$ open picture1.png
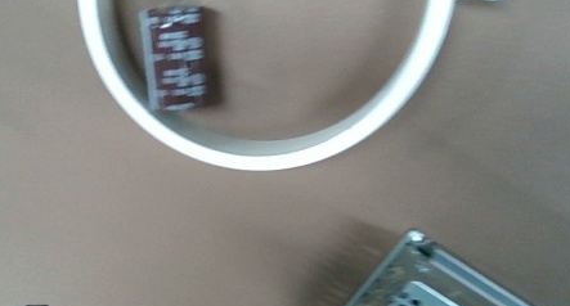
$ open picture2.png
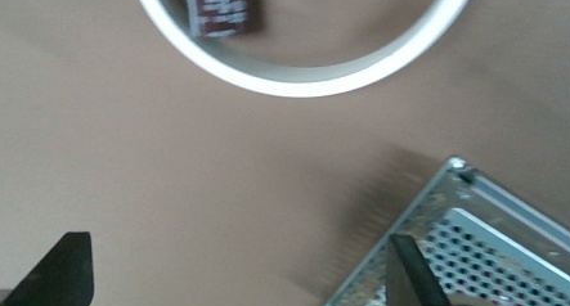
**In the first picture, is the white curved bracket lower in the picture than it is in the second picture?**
yes

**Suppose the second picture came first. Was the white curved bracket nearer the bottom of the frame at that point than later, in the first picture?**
no

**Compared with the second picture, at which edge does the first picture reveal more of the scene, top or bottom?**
top

